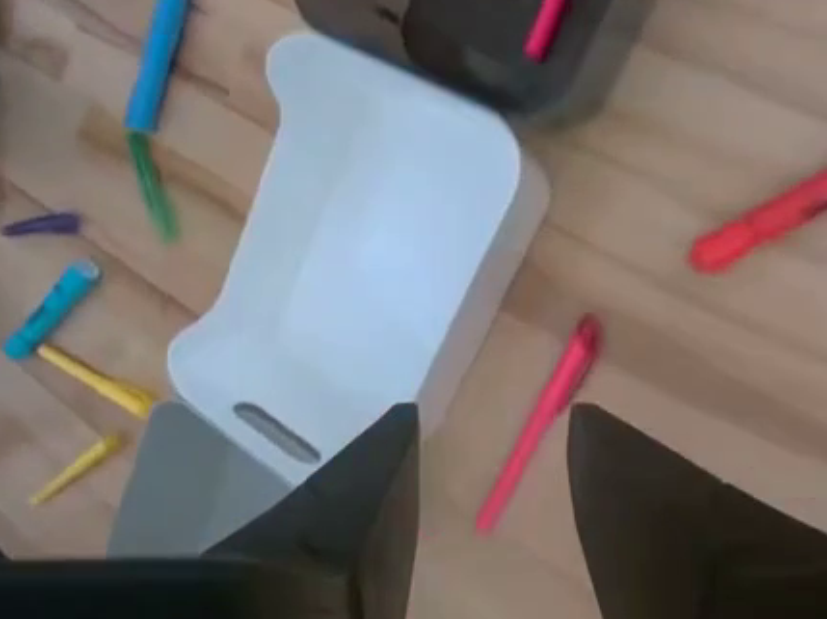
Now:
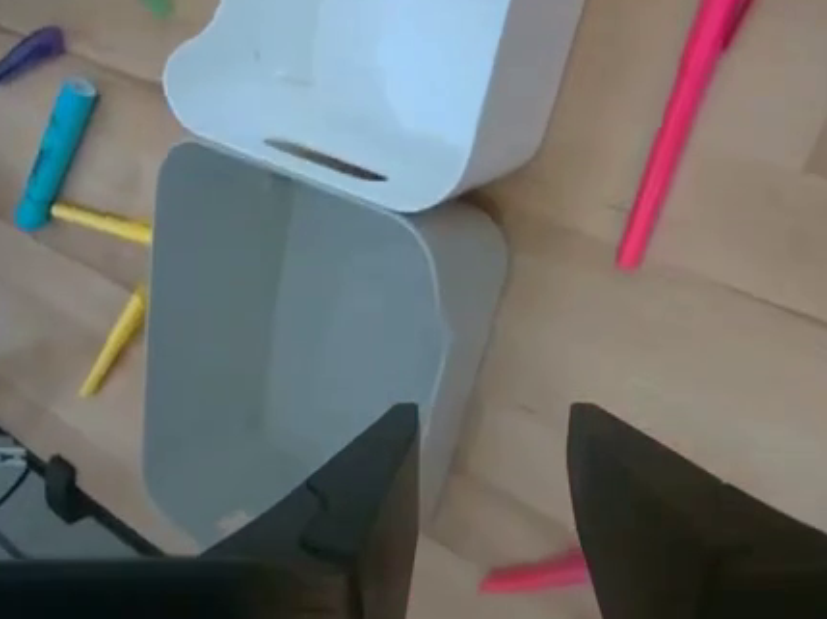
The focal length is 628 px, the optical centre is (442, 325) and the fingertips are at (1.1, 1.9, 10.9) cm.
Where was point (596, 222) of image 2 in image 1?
[466, 496]
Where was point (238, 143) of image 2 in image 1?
[215, 412]
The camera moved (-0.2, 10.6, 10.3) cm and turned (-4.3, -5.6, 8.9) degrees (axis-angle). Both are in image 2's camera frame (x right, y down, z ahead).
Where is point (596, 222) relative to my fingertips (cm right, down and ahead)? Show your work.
Same point in image 1: (466, 496)
Lens distortion: small
With the camera's turn undone = (466, 496) rotated by (4.3, 5.6, -8.9) degrees = (549, 438)
Shift in y = 438 − 222 = 216 px
Pixels from centre = 438 − 325 = 113 px
Depth = (focal length × move down − pixels from centre × move ahead) ÷ shift = (628 × 10.6 − 113 × 10.3) ÷ 216 = (6656.8 − 1163.9) ÷ 216 = 5492.9 ÷ 216 = 25.4 cm
Right of the camera = (x − centre x) × depth ÷ focal length = (596 − 442) × 25.4 ÷ 628 = 6.2 cm
Down from the camera = (y − centre y) × depth ÷ focal length = (222 − 325) × 25.4 ÷ 628 = -4.2 cm
From the fingertips = (right, down, depth) − fingertips = (6.2, -4.2, 25.4) − (1.1, 1.9, 10.9) = (5.1, -6.1, 14.5) cm
Would closing now pinch that exact spot? no
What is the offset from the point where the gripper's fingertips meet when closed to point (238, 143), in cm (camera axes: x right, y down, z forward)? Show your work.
Same point in image 1: (215, 412)
Lens distortion: small
With the camera's turn undone = (215, 412) rotated by (4.3, 5.6, -8.9) degrees = (296, 391)
Shift in y = 391 − 143 = 248 px
Pixels from centre = 391 − 325 = 66 px
Depth = (focal length × move down − pixels from centre × move ahead) ÷ shift = (628 × 10.6 − 66 × 10.3) ÷ 248 = (6656.8 − 679.8) ÷ 248 = 5977 ÷ 248 = 24.1 cm
Right of the camera = (x − centre x) × depth ÷ focal length = (238 − 442) × 24.1 ÷ 628 = -7.8 cm
Down from the camera = (y − centre y) × depth ÷ focal length = (143 − 325) × 24.1 ÷ 628 = -7.0 cm
From the fingertips = (right, down, depth) − fingertips = (-7.8, -7.0, 24.1) − (1.1, 1.9, 10.9) = (-8.9, -8.9, 13.2) cm
Would closing now pinch that exact spot? no
